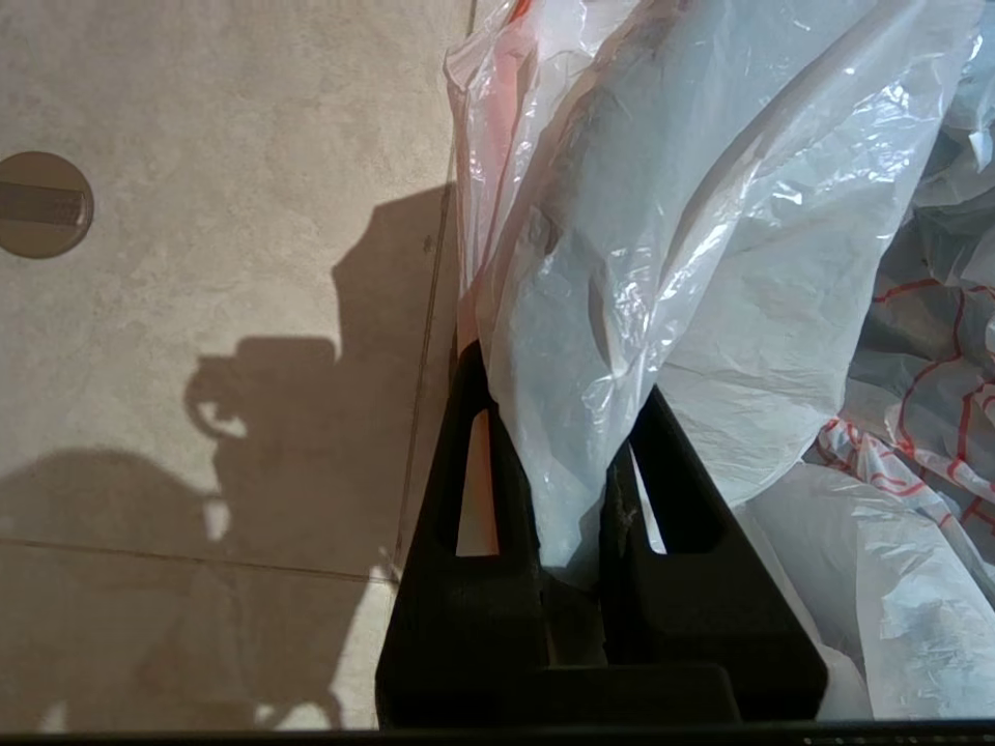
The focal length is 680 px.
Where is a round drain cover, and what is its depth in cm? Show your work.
Pixel: (35, 195)
Endpoints: (35, 152), (35, 258)
Apparent size = 258 - 152 = 106 px
True size ≈ 6.0 cm
Depth = focal length × true size / apparent size = 680 × 6.0 / 106 = 38.5 cm
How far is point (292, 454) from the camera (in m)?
0.382
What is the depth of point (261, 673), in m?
0.374
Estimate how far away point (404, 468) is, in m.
0.387
